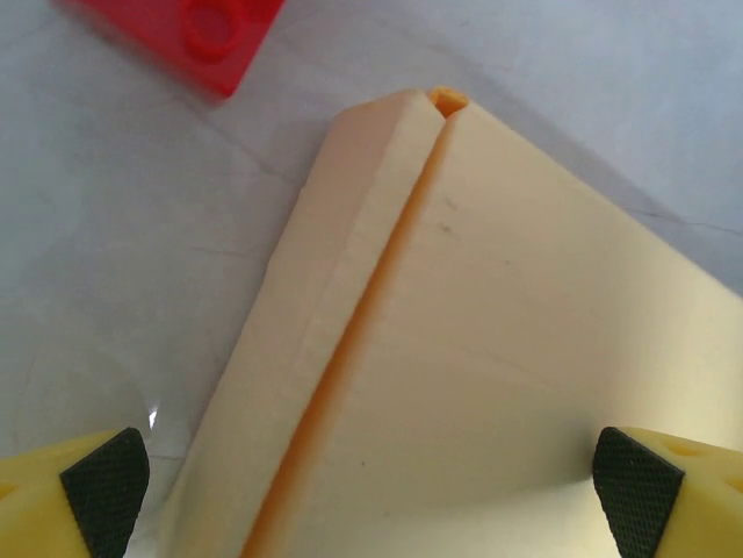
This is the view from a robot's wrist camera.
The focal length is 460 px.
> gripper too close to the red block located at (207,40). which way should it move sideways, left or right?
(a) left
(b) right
b
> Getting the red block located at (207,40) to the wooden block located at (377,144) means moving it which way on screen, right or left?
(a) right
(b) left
a
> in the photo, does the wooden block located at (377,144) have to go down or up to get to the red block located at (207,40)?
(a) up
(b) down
a
